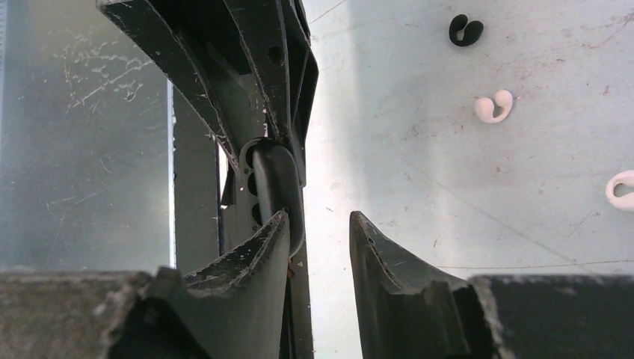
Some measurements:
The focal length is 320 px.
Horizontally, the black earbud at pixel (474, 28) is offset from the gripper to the right.
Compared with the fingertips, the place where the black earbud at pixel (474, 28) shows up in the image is higher.
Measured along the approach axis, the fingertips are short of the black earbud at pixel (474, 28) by 0.175m.
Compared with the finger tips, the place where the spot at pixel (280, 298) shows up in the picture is lower.
